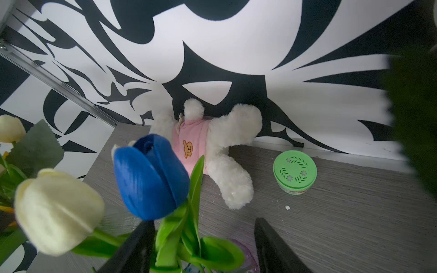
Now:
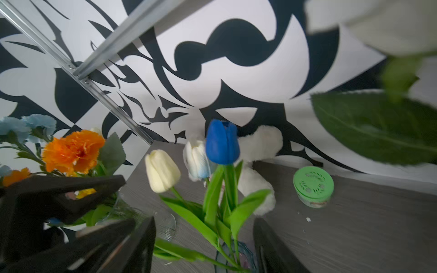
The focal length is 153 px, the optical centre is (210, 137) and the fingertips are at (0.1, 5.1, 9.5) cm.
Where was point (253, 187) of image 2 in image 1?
[228, 179]
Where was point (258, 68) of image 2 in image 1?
[231, 24]
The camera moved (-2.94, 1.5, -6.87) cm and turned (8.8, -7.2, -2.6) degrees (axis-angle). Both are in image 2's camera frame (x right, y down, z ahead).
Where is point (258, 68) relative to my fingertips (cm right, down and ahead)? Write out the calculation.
In image 1: (231, 24)
Lens distortion: small
With the camera's turn undone = (231, 24) rotated by (-8.8, 7.2, 2.6) degrees = (252, 56)
Shift in y = 56 - 68 = -12 px
Pixels from centre = 56 - 137 = -81 px
Depth = (focal length * move down - pixels from centre * move ahead) / shift = (153 * 1.5 - (-81) * (-6.87)) / (-12) = (229.5 - 556.47) / (-12) = -326.97 / (-12) = 27.2 cm
Right of the camera ~ 8.5 cm
Down from the camera ~ -11.5 cm
Offset = (right, down, depth) - fingertips = (8.5, -11.5, 27.2) - (0.1, 5.1, 9.5) = (8.4, -16.6, 17.7) cm
Would closing now pinch that exact spot? no
